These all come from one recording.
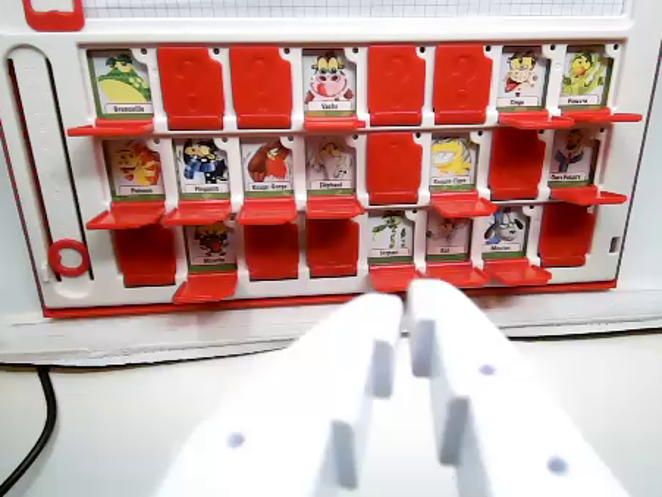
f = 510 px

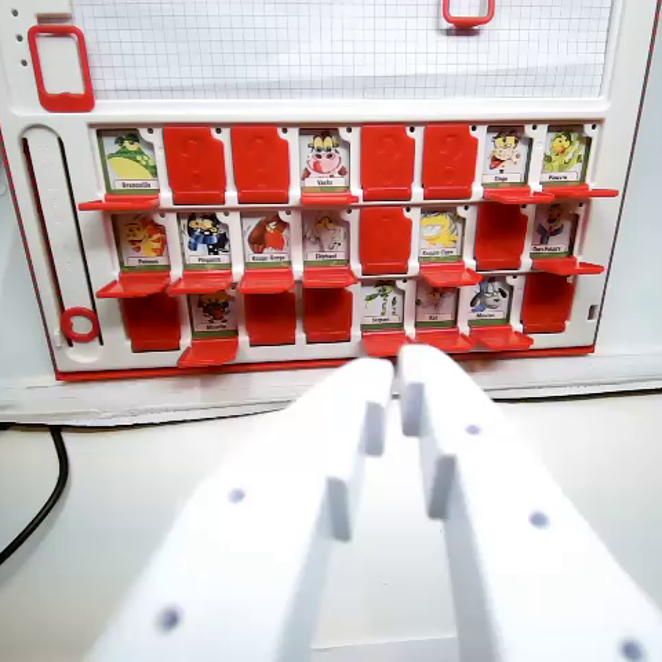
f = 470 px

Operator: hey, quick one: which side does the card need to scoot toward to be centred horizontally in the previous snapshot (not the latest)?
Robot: right
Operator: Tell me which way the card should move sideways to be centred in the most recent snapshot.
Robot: right
